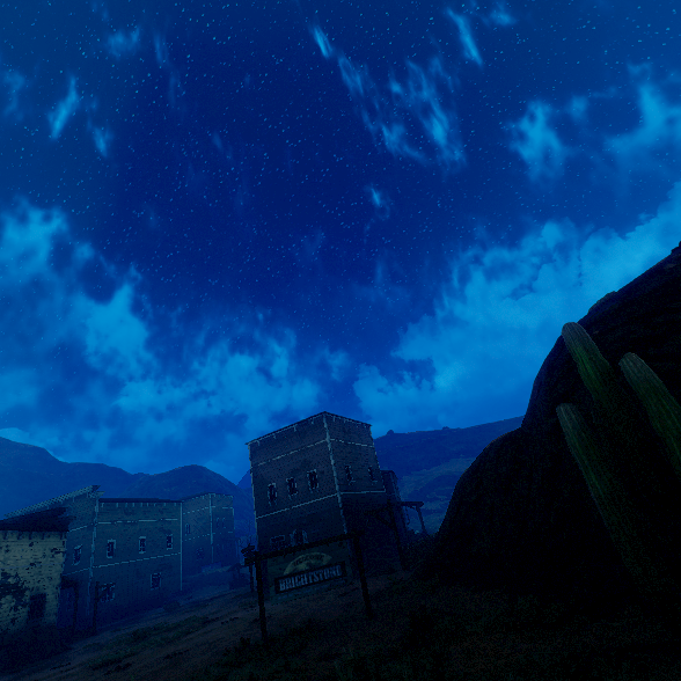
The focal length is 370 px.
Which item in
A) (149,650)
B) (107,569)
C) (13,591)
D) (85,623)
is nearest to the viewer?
(149,650)

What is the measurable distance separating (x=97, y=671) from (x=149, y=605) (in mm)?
36140

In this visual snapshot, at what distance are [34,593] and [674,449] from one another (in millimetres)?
34917

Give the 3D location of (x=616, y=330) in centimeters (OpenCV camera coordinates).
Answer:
(689, -22, 901)

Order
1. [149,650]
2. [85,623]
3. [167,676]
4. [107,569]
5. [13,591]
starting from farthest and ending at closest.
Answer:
[107,569]
[85,623]
[13,591]
[149,650]
[167,676]

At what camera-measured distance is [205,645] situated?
12.3 m

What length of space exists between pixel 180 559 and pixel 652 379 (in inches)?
2183

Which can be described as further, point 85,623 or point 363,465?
point 85,623

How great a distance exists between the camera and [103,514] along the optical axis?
3987cm

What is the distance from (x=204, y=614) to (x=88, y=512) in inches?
1010

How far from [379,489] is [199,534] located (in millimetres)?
41563

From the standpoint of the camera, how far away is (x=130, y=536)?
41714mm

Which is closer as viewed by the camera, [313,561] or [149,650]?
[313,561]

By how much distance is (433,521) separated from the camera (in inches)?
2670

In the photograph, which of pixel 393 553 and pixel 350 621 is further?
pixel 393 553

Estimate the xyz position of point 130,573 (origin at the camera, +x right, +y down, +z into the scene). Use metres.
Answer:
(-22.48, 25.13, 40.21)

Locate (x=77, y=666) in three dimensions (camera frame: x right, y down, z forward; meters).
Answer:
(-10.17, 12.65, 14.53)

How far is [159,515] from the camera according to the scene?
46.1 metres

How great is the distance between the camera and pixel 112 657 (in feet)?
44.9

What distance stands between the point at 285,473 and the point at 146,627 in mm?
12224

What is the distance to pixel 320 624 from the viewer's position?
1094 centimetres

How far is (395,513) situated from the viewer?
36141 millimetres

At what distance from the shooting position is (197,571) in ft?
188
